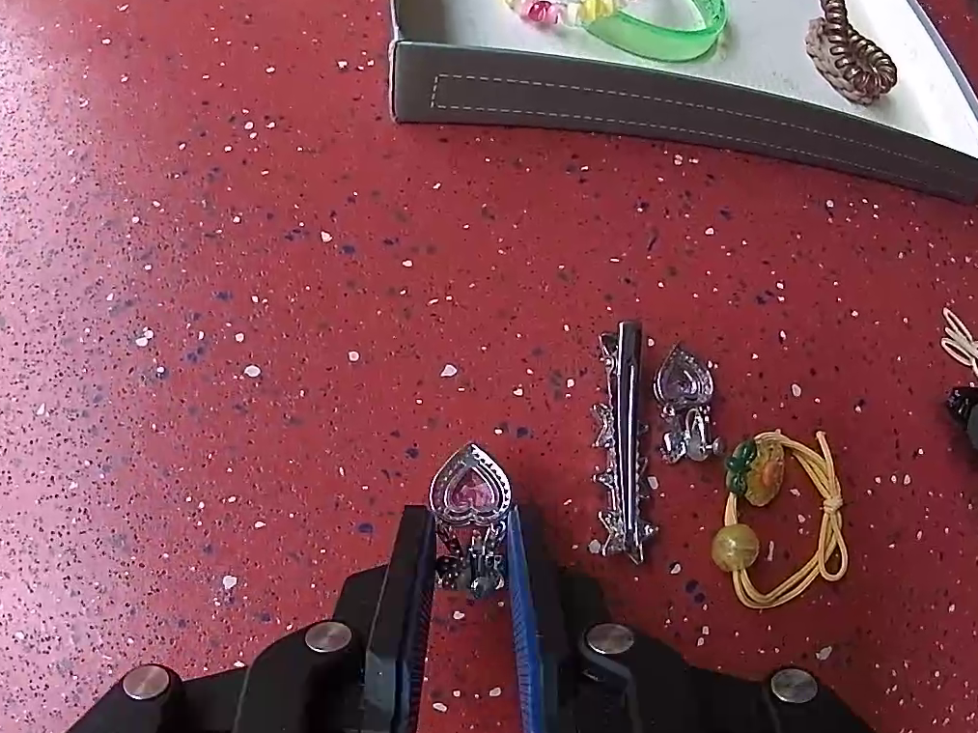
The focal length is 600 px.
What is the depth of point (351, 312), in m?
0.153
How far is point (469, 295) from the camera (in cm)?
15.9
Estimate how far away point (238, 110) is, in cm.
16.7
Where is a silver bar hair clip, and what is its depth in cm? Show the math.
Pixel: (624, 522)
Endpoints: (622, 551), (630, 321)
Apparent size = √((630 − 622)² + (551 − 321)²) = 230 px
Physical size ≈ 5.8 cm
Distance from the camera = focal length × physical size / apparent size = 600 × 5.8 / 230 = 15.1 cm
